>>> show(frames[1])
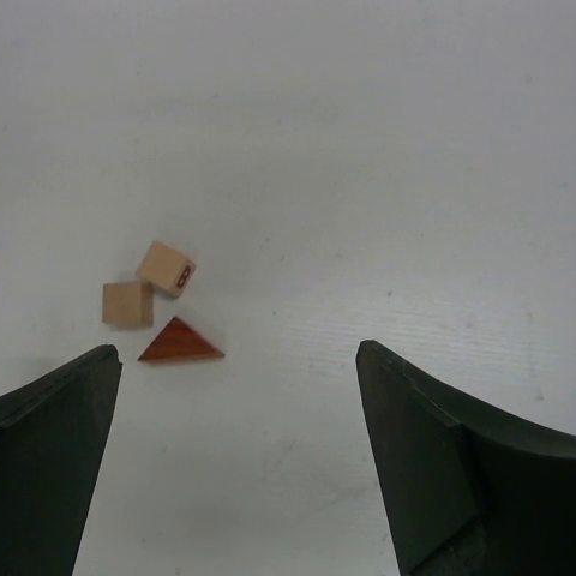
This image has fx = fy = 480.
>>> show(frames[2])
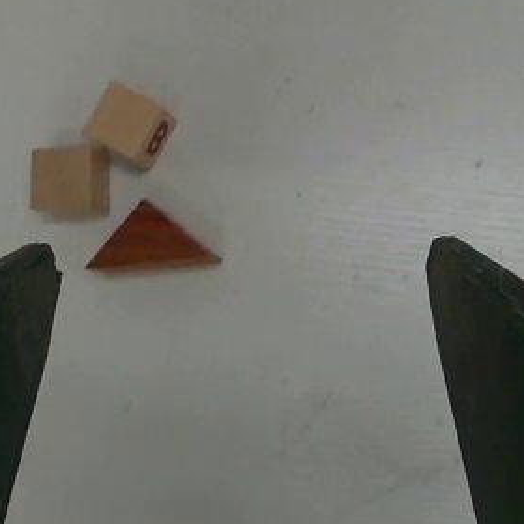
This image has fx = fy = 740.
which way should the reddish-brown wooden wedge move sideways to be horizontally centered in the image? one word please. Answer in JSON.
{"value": "right"}
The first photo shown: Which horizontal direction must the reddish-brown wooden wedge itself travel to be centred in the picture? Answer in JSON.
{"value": "right"}
